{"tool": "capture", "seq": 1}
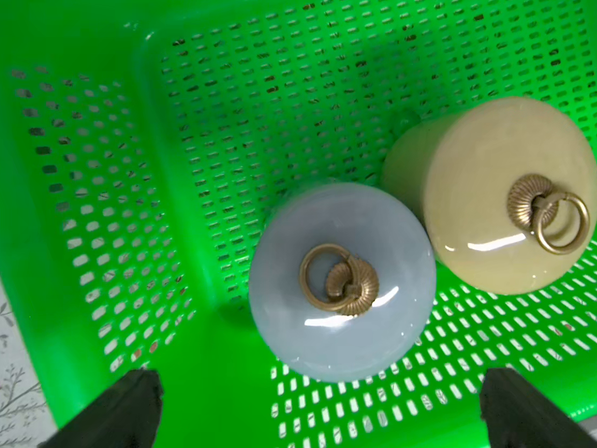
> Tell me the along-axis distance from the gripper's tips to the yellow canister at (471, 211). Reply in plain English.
6.6 centimeters ahead.
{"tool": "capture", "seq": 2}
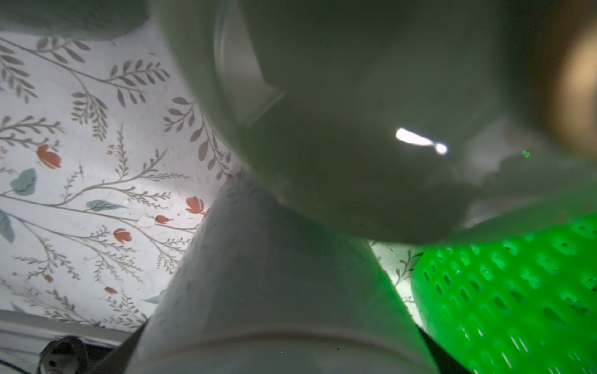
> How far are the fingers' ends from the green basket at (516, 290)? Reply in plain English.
8.5 centimeters.
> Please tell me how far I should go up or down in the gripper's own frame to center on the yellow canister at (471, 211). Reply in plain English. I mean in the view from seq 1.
A correction of 1.1 centimeters up.
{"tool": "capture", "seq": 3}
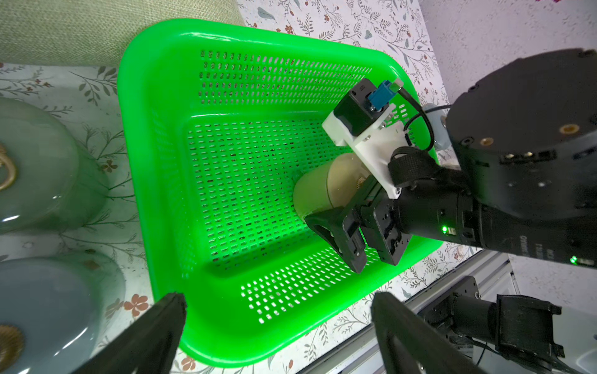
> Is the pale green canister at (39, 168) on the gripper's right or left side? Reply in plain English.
Should be left.
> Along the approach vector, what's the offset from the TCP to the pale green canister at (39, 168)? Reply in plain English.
About 5.6 centimeters along the axis.
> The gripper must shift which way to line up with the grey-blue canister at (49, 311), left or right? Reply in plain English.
Left!
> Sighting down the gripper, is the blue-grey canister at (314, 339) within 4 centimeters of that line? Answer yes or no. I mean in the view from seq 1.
Yes
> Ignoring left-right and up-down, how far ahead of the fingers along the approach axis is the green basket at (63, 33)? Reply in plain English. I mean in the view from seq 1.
Around 10.7 centimeters to go.
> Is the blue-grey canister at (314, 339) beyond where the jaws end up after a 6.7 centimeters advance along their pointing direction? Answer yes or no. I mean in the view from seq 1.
No
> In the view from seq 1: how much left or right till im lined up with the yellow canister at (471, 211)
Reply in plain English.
It's 5.6 centimeters right.
